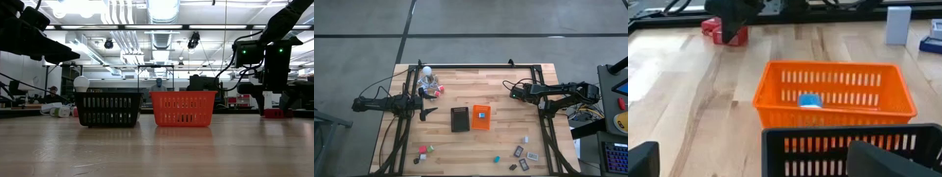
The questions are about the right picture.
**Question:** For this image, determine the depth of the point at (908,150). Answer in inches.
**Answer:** 12.9in.

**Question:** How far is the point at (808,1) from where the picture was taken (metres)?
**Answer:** 0.746m.

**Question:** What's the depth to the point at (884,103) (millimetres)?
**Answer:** 412mm.

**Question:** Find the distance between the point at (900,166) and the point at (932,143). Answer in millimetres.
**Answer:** 249mm.

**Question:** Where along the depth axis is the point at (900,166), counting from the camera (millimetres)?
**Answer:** 90mm.

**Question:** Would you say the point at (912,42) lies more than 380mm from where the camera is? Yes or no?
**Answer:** Yes.

